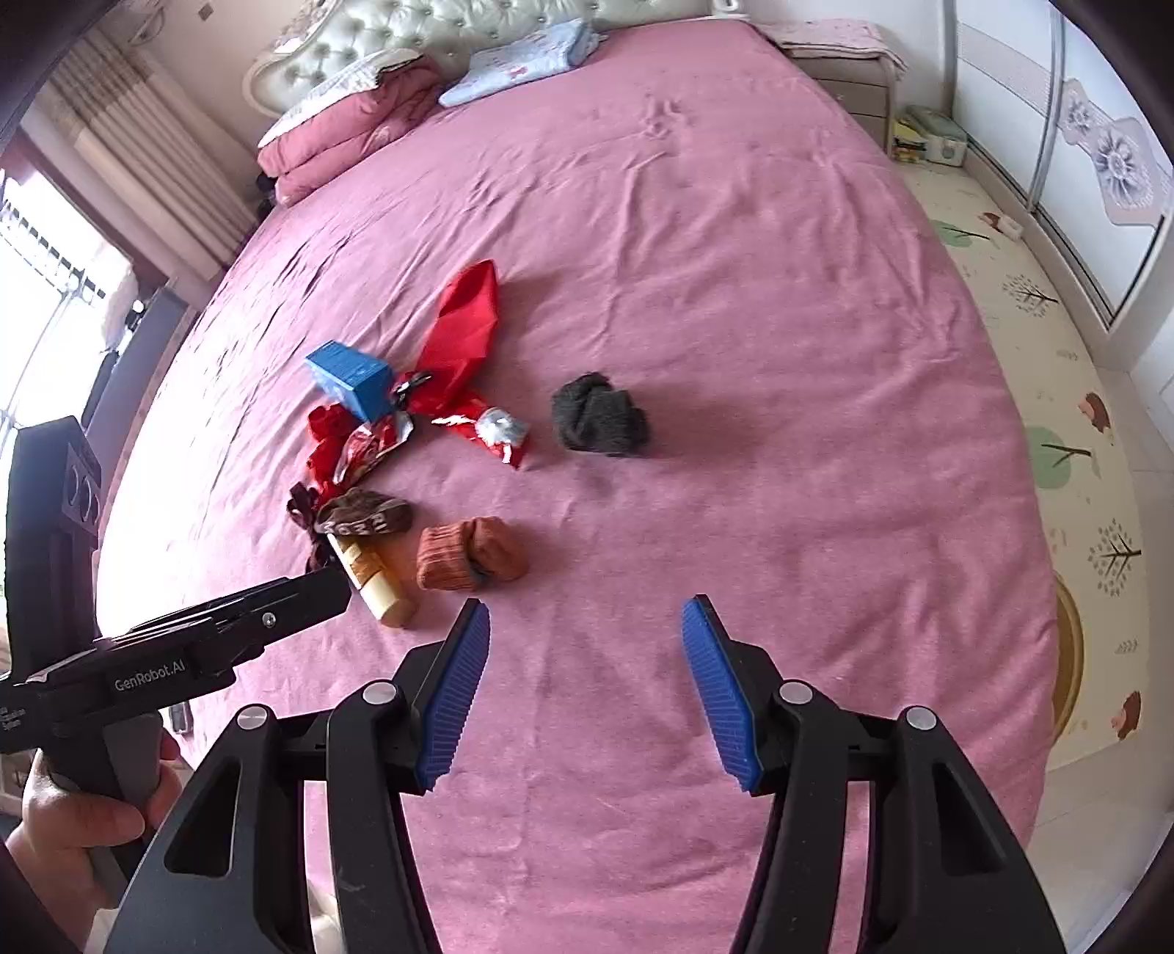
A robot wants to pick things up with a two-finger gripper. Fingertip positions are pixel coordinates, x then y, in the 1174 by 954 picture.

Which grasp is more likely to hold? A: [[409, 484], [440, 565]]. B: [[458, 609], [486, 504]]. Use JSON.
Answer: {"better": "B", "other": "finger_hits_object"}

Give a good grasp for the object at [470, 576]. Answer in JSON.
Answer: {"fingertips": [[470, 514], [481, 600]]}

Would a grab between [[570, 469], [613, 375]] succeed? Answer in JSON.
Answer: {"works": true}

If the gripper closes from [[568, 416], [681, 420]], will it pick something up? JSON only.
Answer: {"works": false, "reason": "finger_hits_object"}

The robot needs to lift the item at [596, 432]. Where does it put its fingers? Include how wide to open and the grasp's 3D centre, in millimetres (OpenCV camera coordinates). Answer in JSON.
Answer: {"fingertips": [[550, 449], [651, 398]], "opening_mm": 84, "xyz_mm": [12, -51, 327]}

